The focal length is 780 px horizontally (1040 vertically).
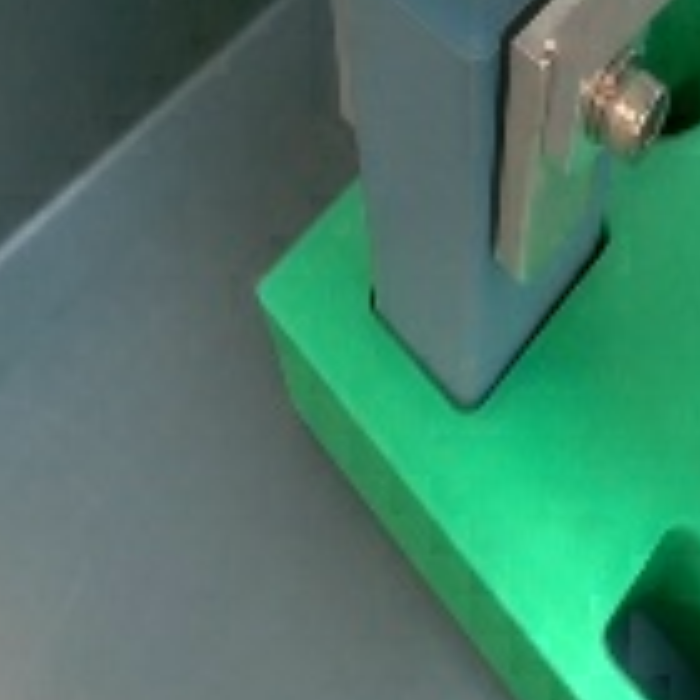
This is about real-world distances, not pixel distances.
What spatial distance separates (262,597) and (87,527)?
0.05m

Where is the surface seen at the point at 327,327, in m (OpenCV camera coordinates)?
(-0.005, -0.004, 0.179)

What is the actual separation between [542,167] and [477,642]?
0.10 metres

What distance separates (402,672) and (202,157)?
0.468ft

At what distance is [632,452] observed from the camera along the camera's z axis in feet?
0.52

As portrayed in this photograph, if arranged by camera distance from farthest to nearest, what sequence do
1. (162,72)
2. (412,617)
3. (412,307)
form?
(162,72) > (412,617) > (412,307)

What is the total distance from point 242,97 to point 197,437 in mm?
96

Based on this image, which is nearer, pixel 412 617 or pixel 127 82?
pixel 412 617

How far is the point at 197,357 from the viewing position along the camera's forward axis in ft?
0.77

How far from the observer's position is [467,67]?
10.8 centimetres

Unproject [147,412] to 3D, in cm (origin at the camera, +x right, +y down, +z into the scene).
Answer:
(-5.8, 1.3, 23.1)

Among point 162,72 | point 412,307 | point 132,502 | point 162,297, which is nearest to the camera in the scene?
point 412,307

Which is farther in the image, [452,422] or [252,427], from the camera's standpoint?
[252,427]

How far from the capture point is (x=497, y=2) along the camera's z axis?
0.355 feet

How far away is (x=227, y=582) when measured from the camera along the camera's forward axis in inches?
8.26

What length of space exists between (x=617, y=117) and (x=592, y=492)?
7.1 centimetres

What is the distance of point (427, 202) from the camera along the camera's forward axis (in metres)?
0.14

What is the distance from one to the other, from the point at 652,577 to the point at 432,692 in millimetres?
60

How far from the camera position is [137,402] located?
232mm

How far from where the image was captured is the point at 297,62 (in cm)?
27.5

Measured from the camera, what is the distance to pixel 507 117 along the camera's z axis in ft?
0.38

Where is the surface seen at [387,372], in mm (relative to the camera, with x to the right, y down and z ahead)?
(9, 4, 173)

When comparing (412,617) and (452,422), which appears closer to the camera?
(452,422)
